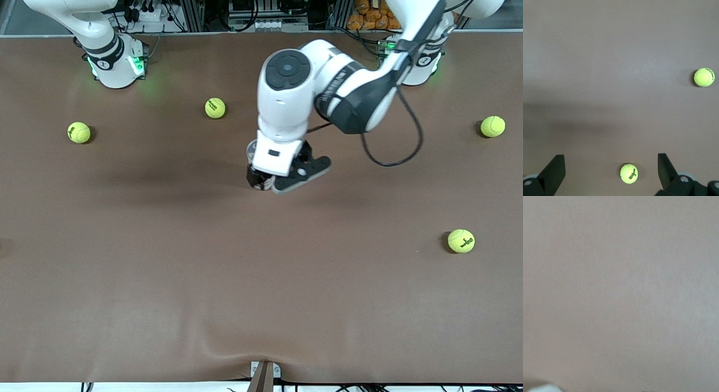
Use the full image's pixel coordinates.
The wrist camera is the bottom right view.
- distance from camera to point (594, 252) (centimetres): 41.9
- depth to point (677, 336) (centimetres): 45.6
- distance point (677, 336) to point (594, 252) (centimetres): 17.1
